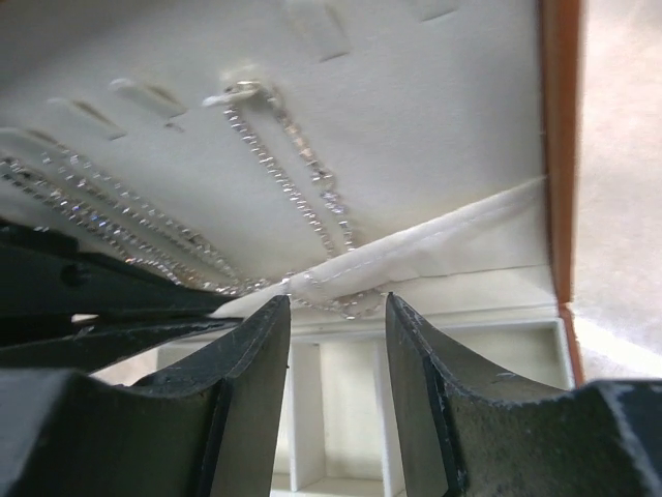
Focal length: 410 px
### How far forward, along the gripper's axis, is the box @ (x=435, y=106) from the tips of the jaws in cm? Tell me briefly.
It's 1.8 cm.

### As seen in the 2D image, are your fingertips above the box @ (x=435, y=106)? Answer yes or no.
No.

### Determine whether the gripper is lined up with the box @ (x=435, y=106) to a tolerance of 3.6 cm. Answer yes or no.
No

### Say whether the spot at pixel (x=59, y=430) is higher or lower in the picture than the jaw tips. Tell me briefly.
In the picture, the spot at pixel (x=59, y=430) appears lower than the jaw tips.

